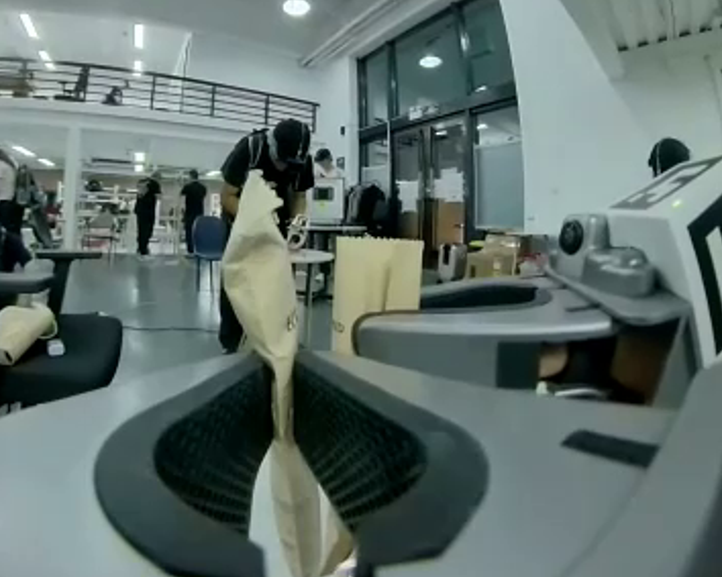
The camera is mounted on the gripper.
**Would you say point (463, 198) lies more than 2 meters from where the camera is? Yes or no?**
Yes

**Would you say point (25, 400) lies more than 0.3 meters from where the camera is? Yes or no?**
Yes

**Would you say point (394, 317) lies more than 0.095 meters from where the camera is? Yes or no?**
Yes

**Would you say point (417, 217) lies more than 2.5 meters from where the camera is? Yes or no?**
Yes

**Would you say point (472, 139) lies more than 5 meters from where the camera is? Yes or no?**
No

